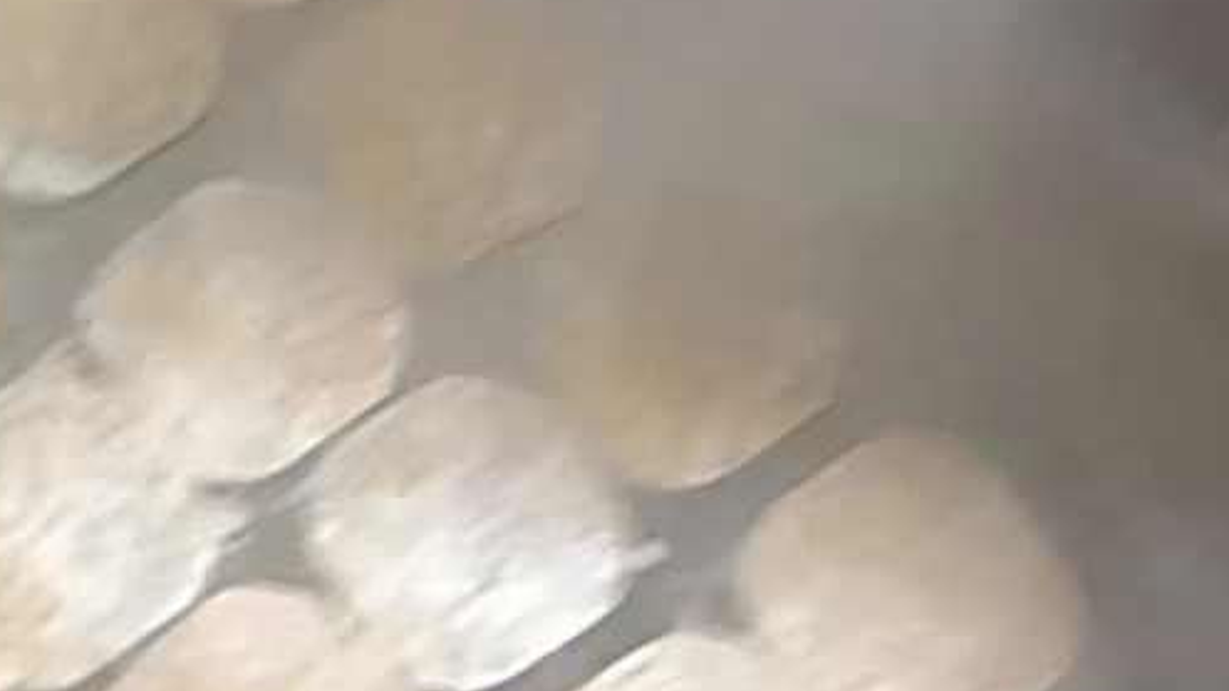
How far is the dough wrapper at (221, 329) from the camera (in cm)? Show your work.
Edge pixels: (151, 425), (373, 256)
Actual size: about 7.9 cm
Size in pixels = sqrt((373 - 151)^2 + (425 - 256)^2) = 279 px
Focal length: about 1940 px
Distance = focal length * actual size / size in pixels = 1940 * 7.9 / 279 = 54.9 cm
